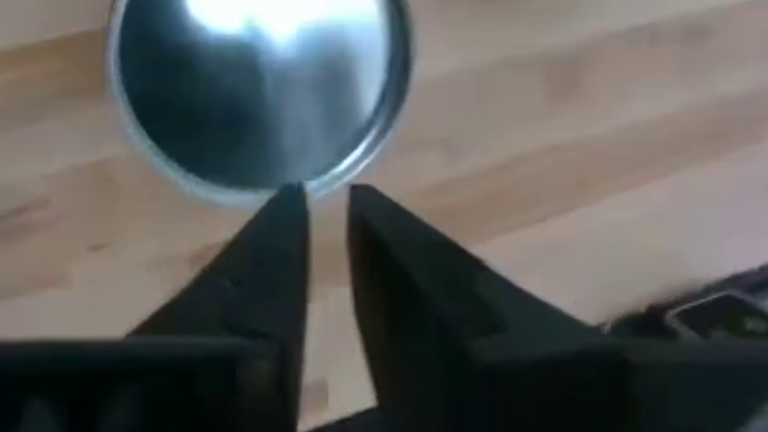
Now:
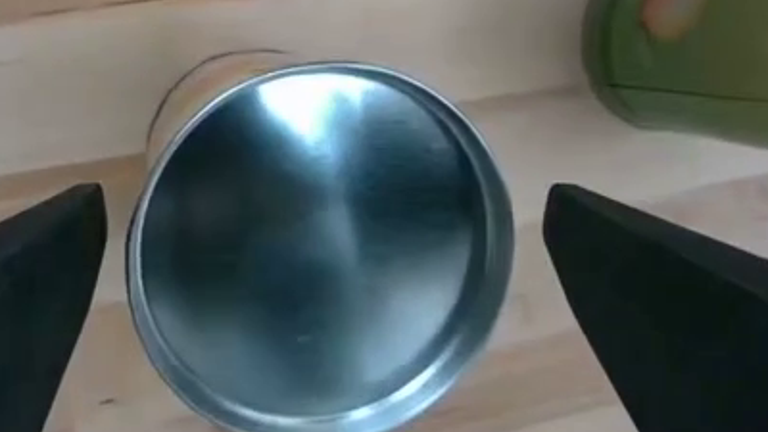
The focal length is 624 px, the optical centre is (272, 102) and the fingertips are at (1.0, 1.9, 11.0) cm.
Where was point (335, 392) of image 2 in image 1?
[290, 164]
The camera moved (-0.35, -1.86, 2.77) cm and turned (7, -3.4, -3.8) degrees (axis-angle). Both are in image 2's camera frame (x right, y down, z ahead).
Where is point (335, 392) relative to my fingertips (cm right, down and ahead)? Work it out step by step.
Same point in image 1: (290, 164)
Lens distortion: small
With the camera's turn undone = (290, 164) rotated by (-7, 3.4, 3.8) degrees = (321, 245)
Parallax in y = 245 − 392 = -147 px
Pixels from centre = 245 − 102 = 143 px
Depth = (focal length × move down − pixels from centre × move ahead) ÷ parallax = (624 × (-1.86) − 143 × 2.77) ÷ (-147) = (-1160.64 − 396.11) ÷ (-147) = -1556.75 ÷ (-147) = 10.6 cm
Right of the camera = (x − centre x) × depth ÷ focal length = (335 − 272) × 10.6 ÷ 624 = 1.1 cm
Down from the camera = (y − centre y) × depth ÷ focal length = (392 − 102) × 10.6 ÷ 624 = 4.9 cm
From the fingertips = (right, down, depth) − fingertips = (1.1, 4.9, 10.6) − (1.0, 1.9, 11.0) = (0.1, 3.0, -0.4) cm
Between the fingers? no
